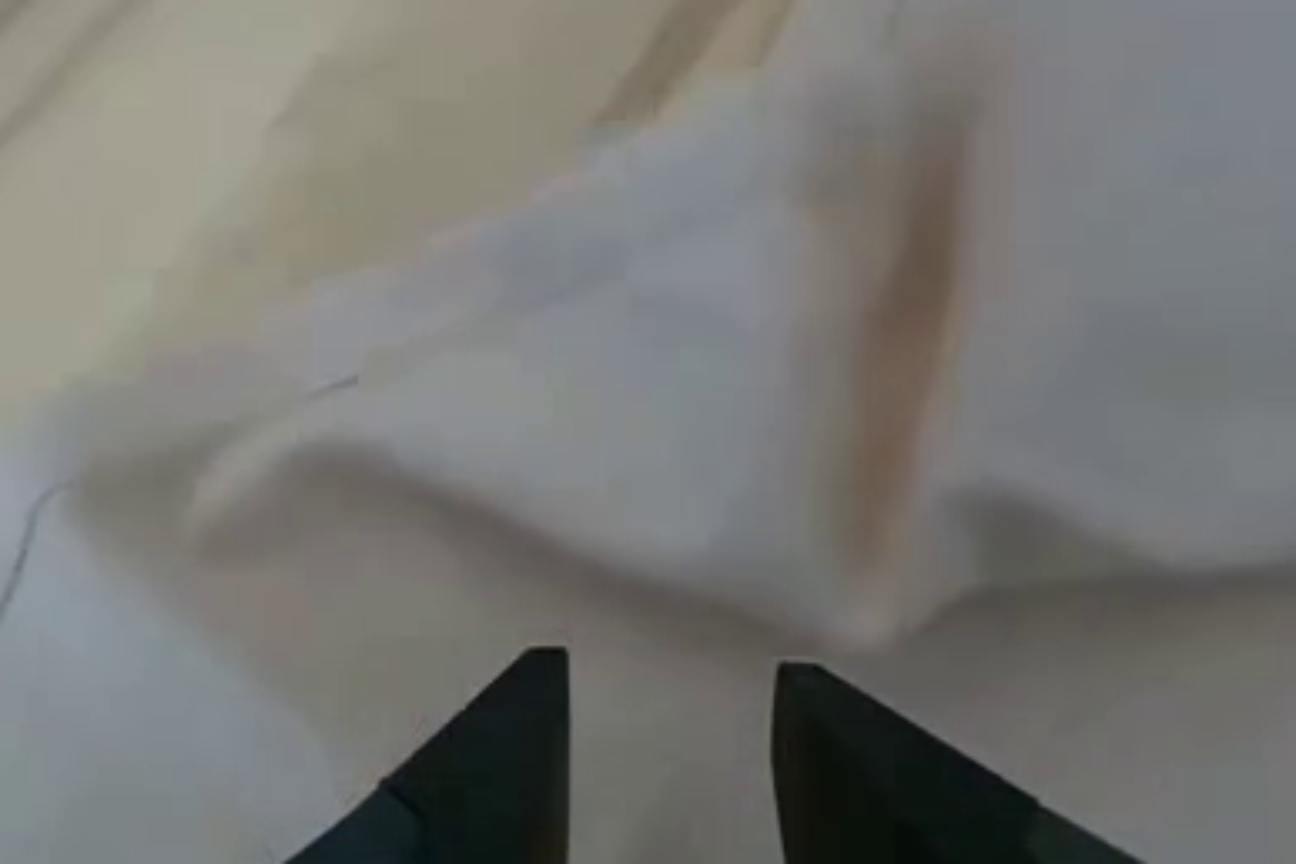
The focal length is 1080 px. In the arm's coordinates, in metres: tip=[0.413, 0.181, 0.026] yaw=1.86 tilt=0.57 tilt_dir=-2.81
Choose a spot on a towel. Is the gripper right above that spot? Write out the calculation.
Towel: pixel (674, 627)
Spot straight below the gripper: (665, 703)
Error right in the image ~ 0.002 m
Error up in the image ~ 0.010 m
Image right, in the arm's axes = (cos(yaw), sin(yaw)) = (cos(1.86), sin(1.86)) = (-0.285, 0.958)
Image up, in the arm's axes = (-sin(yaw), cos(yaw)) = (-0.958, -0.285)
Move = error right * image right + error up * image up = 0.002 * (-0.285, 0.958) + 0.010 * (-0.958, -0.285) = (-0.010, -0.001) m
New position = tip + move = (0.413, 0.181) + (-0.010, -0.001) = (0.403, 0.180) m
Distance to move = sqrt((-0.010)**2 + (-0.001)**2) = 0.010 m
Lined up (within 0.02 m)? 0.010 < 0.02, so yes
